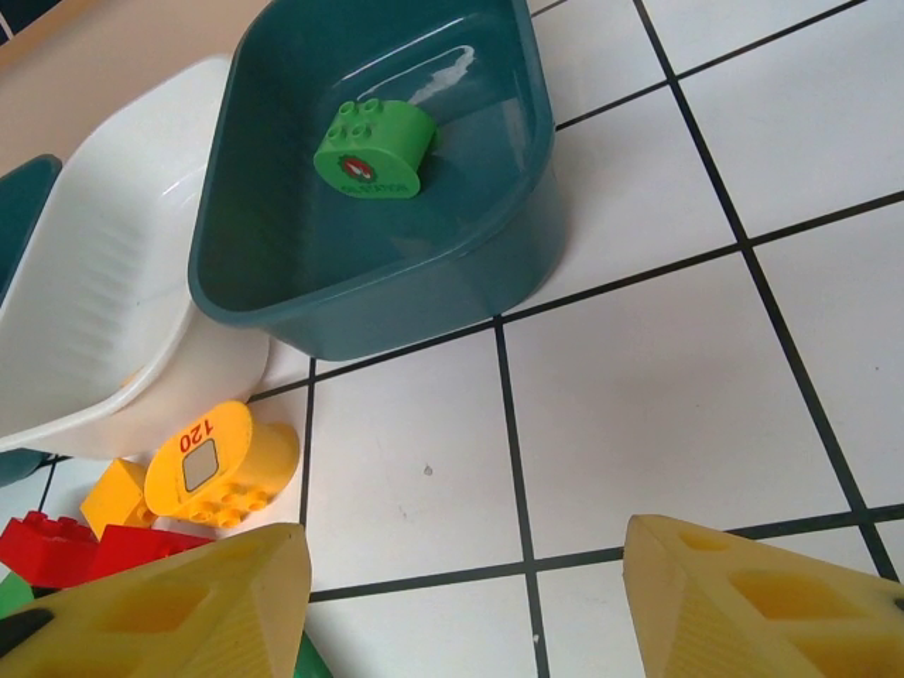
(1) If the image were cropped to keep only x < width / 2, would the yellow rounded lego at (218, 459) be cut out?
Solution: no
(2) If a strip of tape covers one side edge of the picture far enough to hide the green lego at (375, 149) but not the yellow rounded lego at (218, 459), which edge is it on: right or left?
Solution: right
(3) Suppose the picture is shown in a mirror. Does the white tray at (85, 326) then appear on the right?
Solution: yes
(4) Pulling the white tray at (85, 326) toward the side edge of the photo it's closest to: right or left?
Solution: left
